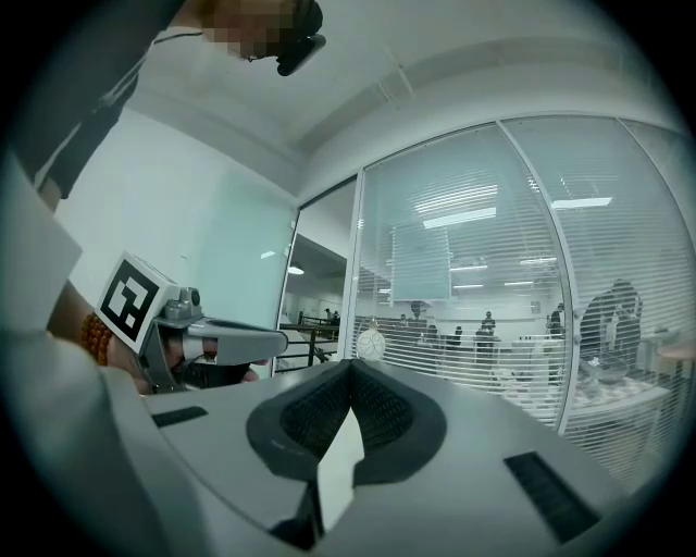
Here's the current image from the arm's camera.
Camera-to-surface at (360, 187) range? Tell me briefly.

Roughly 119 cm from the viewpoint.

Which of the surface at (243, 236) and the surface at (281, 183) is at the front, depth-wise? Tell me briefly.

The surface at (243, 236) is nearer the lens.

Is the camera more than 400 cm away from the surface at (274, 143)? True or false?

false

How far do you reckon the surface at (226, 164) is from the surface at (274, 143)? Tell me briefly.

About 85 cm, straight-line.

What's the range from the camera to the surface at (226, 164)? Tell me briefly.

Looks like 122 cm.

Depth estimate for the surface at (237, 200), please. Tell me briefly.

The surface at (237, 200) sits about 133 cm away.

Tell me if the surface at (263, 235) is nearer to the camera than 300 cm. True or false?

true

distance the surface at (281, 183) and the surface at (360, 187)
Tell me briefly.

118 cm or so.

